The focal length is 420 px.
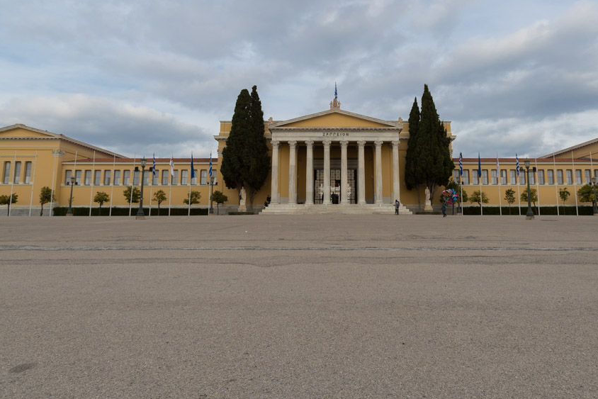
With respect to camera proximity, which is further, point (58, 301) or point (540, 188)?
point (540, 188)

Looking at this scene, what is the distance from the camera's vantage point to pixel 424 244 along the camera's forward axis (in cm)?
1050

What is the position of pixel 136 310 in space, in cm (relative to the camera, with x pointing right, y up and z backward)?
(-161, -110, -439)

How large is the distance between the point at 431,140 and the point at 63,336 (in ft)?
134

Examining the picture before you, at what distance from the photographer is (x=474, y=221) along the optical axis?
24.0m

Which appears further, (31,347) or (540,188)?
(540,188)

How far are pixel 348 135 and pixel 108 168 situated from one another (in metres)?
31.0

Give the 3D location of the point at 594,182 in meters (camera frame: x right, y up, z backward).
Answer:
(29.79, 1.67, -39.07)

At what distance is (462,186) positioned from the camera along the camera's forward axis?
156 ft

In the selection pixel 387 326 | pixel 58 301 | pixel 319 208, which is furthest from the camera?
pixel 319 208

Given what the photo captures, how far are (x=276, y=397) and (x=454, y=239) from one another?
33.9ft

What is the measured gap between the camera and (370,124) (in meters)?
44.2

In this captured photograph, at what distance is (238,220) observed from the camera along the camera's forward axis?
91.5 ft

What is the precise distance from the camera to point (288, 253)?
873 centimetres

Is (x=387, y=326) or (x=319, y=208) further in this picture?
(x=319, y=208)

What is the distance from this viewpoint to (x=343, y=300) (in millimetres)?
4578

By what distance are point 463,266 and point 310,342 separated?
14.0ft

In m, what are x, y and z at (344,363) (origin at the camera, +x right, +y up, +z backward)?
(0.32, -1.12, -2.87)

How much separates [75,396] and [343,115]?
1719 inches

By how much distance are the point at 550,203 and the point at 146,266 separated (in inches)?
2060

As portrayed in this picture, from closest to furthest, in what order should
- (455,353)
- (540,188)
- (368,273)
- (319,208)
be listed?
(455,353)
(368,273)
(319,208)
(540,188)

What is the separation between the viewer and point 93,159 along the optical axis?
5827 centimetres

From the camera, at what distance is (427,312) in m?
4.03
